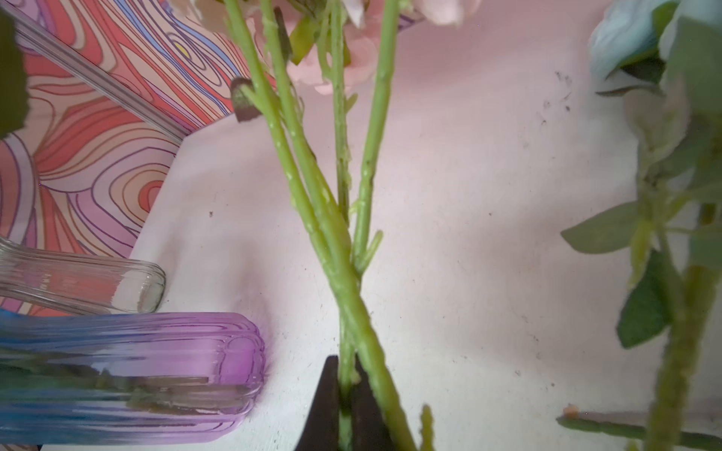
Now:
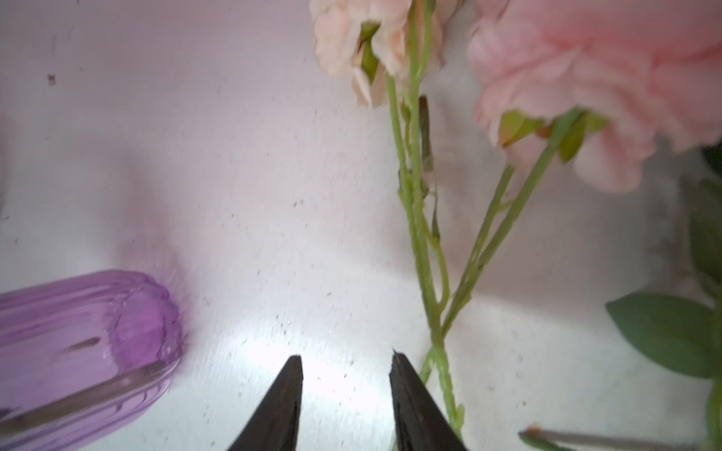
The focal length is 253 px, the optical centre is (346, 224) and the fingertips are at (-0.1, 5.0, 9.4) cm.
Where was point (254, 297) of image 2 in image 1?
[318, 326]
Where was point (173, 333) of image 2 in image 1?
[258, 363]
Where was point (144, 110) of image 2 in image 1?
[258, 217]
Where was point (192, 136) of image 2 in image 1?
[283, 226]
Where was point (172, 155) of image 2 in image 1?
[270, 239]
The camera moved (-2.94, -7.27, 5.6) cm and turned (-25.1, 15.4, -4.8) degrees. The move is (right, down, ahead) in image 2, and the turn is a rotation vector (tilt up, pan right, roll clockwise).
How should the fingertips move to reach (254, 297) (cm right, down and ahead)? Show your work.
Same point in image 1: (318, 326)
Lens distortion: small
Corrected for the turn = (318, 326) rotated by (25.1, -15.4, 4.8) degrees = (245, 207)
Disparity in y = 207 − 297 = -90 px
Pixels from centre = 207 − 224 = -17 px
Depth = (focal length × move down − pixels from centre × move ahead) ÷ disparity = (253 × (-7.27) − (-17) × 5.6) ÷ (-90) = (-1839.31 − (-95.2)) ÷ (-90) = -1744.11 ÷ (-90) = 19.4 cm
Right of the camera ≈ -7.0 cm
Down from the camera ≈ 5.2 cm
From the fingertips = (right, down, depth) − fingertips = (-7.0, 5.2, 19.4) − (-0.1, 5.0, 9.4) = (-6.9, 0.2, 10.0) cm
Would closing now pinch that exact spot? no
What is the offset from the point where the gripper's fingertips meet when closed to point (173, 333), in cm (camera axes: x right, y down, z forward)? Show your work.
Same point in image 1: (258, 363)
Lens distortion: small
Corrected for the turn = (258, 363) rotated by (25.1, -15.4, 4.8) degrees = (182, 239)
Disparity in y = 239 − 333 = -94 px
Pixels from centre = 239 − 224 = 15 px
Depth = (focal length × move down − pixels from centre × move ahead) ÷ disparity = (253 × (-7.27) − 15 × 5.6) ÷ (-94) = (-1839.31 − 84) ÷ (-94) = -1923.31 ÷ (-94) = 20.5 cm
Right of the camera ≈ -14.1 cm
Down from the camera ≈ 8.2 cm
From the fingertips = (right, down, depth) − fingertips = (-14.1, 8.2, 20.5) − (-0.1, 5.0, 9.4) = (-14.0, 3.2, 11.1) cm
Would closing now pinch that exact spot? no
